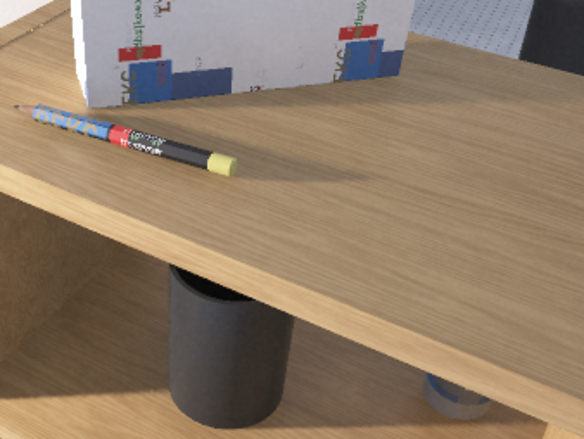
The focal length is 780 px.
(1) Of the mug at 225,353 and the pencil at 132,139, which sits deeper in the scene?
Solution: The mug
(2) Of the spot at 7,19 and the spot at 230,4, which sits deeper in the scene?
Solution: The spot at 7,19
(3) Of the spot at 287,258 and the spot at 313,375, which sits deeper in the scene?
Solution: The spot at 313,375
(4) Of the spot at 469,424 and the spot at 261,204, which sits deeper in the scene?
Solution: The spot at 469,424
(5) Any idea how far the pencil at 132,139 is from the spot at 393,68?
Solution: 15.4 centimetres
(6) how far away is the spot at 393,68 from the camera in this shot
Solution: 43.0 centimetres
(7) Kindly provide the distance between the spot at 313,375 and the mug at 225,353.
Solution: 10.9 centimetres
